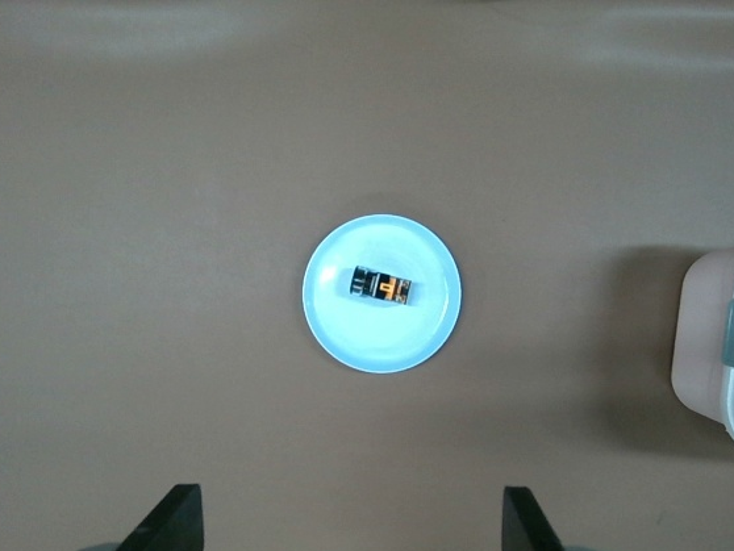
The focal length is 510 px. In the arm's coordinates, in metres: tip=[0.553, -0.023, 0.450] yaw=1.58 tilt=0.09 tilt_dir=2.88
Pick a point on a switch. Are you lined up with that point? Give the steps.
Switch: pixel (383, 283)
Where the gripper would land: (368, 372)
Gap right in the image ≈ 0.020 m
Gap up in the image ≈ 0.102 m
Image right, in the arm's axes = (cos(yaw), sin(yaw)) = (cos(1.58), sin(1.58)) = (-0.009, 1.000)
Image up, in the arm's axes = (-sin(yaw), cos(yaw)) = (-1.000, -0.009)
Move = gap right · image right + gap up · image up = 0.020 · (-0.009, 1.000) + 0.102 · (-1.000, -0.009) = (-0.102, 0.019) m
Target = tip + move = (0.553, -0.023) + (-0.102, 0.019) = (0.451, -0.004) m
Length of the move = √((-0.102)² + 0.019²) = 0.104 m
Lined up (within 0.02 m)? 0.104 ≥ 0.02, so no
